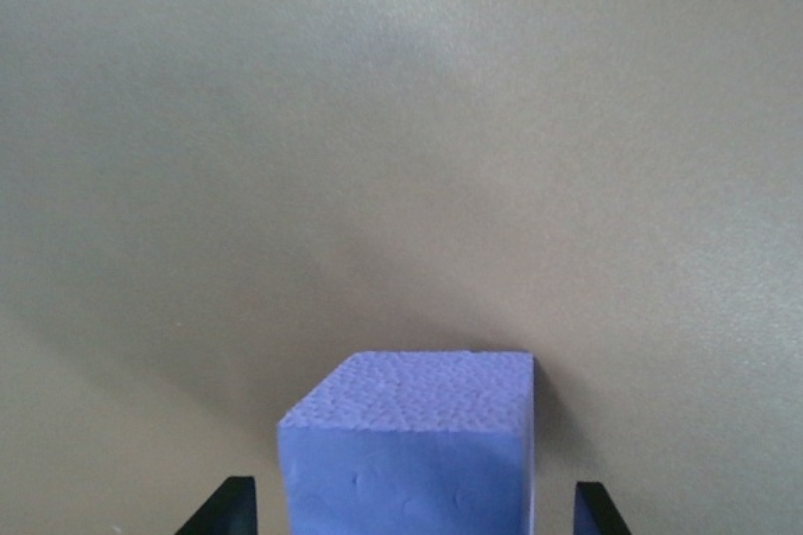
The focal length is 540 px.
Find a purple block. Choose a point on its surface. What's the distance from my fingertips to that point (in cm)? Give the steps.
Where the fingertips would meet: pixel (416, 508), depth ≈ 16.4 cm
Purple block: pixel (407, 450), depth ≈ 11.4 cm
Ahead = object depth - fingertip depth = 11.4 - 16.4 = -5.0 cm
Right of the fingertips ≈ 0.1 cm
Down from the fingertips ≈ -3.1 cm
Straight-line distance = √(ahead² + right² + down²) = √((-5.0)² + 0.1² + (-3.1)²) = 5.9 cm
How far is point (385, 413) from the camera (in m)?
0.123
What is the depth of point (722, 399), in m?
0.163
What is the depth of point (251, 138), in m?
0.171
